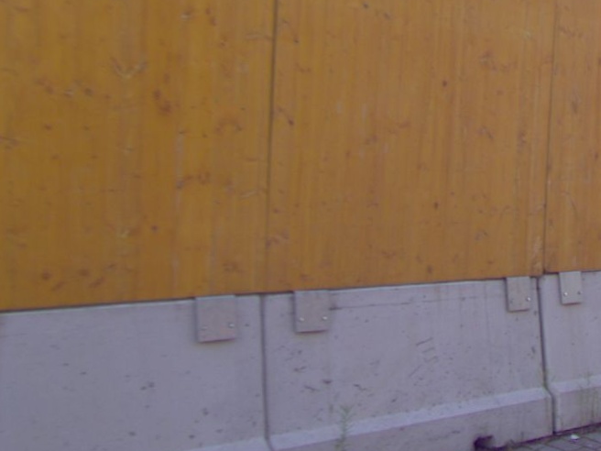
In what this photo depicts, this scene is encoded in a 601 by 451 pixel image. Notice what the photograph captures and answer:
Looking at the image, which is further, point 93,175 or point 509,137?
point 509,137

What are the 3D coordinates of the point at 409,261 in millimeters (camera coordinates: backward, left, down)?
(-5204, -626, 199)

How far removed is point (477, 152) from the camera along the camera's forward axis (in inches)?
213

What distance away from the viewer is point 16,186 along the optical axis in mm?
4127

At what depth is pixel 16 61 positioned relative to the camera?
405 cm

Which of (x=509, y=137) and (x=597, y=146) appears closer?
(x=509, y=137)

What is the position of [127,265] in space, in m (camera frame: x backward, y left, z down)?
(-4.38, 0.76, 0.17)

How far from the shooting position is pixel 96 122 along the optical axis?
13.9 ft

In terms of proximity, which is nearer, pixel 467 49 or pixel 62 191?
pixel 62 191

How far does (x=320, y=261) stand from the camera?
16.1 ft

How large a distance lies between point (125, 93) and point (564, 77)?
9.36 feet

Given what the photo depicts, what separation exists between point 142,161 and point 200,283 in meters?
0.63

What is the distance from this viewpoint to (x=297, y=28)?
15.4 feet

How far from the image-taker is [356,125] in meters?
4.94

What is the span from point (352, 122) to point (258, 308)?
3.52 feet

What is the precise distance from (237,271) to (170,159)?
62 cm

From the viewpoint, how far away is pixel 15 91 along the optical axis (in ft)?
13.4

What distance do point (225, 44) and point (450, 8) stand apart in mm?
1418

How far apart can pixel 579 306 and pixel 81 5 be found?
3560 millimetres

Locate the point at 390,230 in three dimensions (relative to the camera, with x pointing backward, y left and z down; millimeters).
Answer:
(-5122, -513, 30)

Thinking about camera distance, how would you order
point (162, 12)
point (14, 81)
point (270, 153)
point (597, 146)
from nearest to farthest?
point (14, 81)
point (162, 12)
point (270, 153)
point (597, 146)

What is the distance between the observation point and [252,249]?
15.4ft

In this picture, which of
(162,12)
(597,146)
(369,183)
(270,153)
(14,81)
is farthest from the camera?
(597,146)
